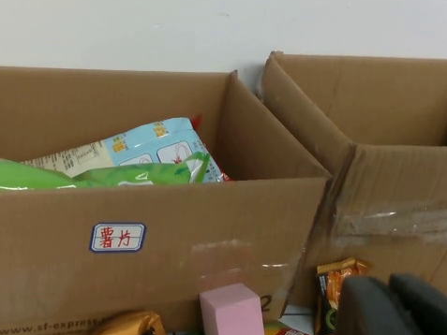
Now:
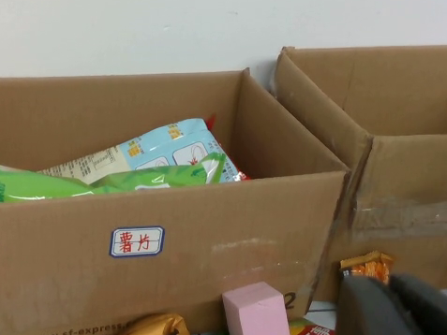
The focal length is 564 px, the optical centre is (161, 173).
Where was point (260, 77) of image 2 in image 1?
[248, 80]
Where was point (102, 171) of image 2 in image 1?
[85, 165]
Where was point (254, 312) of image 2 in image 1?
[230, 313]
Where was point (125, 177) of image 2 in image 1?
[108, 172]
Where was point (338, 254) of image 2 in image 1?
[316, 259]
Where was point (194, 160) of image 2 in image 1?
[178, 159]
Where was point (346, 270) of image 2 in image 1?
[322, 276]
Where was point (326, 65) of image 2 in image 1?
[313, 72]
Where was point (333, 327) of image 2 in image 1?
[308, 331]
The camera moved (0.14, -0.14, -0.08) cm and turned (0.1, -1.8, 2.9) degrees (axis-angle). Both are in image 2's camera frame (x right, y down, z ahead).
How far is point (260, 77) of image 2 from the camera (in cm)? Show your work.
In image 1: (248, 80)
Lens distortion: small
With the camera's turn undone = (248, 80) rotated by (-0.1, 1.8, -2.9) degrees = (261, 76)
Shift in x = 261 - 260 = 1 px, too small to triangulate
Depth ≈ 61.1 cm
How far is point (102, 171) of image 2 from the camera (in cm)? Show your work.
In image 1: (85, 165)
Lens distortion: small
With the camera's turn undone = (85, 165) rotated by (-0.1, 1.8, -2.9) degrees = (103, 169)
Shift in y = 169 - 171 = -2 px, too small to triangulate
Depth ≈ 52.3 cm
